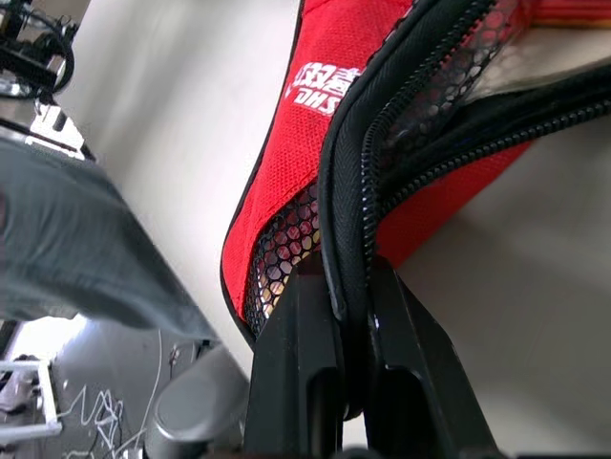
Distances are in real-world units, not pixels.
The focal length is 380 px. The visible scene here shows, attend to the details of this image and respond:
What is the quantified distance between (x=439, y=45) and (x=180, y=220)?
0.657ft

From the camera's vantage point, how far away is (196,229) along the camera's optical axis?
236 mm

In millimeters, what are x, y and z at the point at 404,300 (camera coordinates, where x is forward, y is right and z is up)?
(69, 19, -13)

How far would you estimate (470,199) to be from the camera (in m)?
0.12

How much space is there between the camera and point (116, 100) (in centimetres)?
38.2

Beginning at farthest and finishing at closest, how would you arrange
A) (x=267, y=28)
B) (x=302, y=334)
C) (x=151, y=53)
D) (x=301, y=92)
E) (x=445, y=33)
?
(x=151, y=53) > (x=267, y=28) > (x=301, y=92) > (x=445, y=33) > (x=302, y=334)

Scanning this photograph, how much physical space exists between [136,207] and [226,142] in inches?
4.29

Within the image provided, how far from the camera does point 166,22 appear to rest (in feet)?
1.14

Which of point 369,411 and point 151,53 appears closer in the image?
point 369,411

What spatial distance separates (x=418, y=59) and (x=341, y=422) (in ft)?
0.26

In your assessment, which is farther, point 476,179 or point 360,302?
point 476,179

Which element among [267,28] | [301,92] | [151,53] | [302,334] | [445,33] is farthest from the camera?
[151,53]

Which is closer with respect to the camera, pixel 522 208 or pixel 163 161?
pixel 522 208

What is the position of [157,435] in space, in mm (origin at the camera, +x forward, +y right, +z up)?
(386, -148, -214)

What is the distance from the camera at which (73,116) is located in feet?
1.61

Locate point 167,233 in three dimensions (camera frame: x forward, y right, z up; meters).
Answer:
(0.257, -0.091, -0.003)

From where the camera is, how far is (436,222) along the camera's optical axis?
0.12 m

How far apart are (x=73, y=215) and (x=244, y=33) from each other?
1.567 ft

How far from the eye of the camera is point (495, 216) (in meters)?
0.12

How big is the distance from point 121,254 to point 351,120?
2.020ft

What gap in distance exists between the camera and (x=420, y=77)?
0.289 feet

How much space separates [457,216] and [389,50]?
62 millimetres

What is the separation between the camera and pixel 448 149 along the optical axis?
0.10 metres
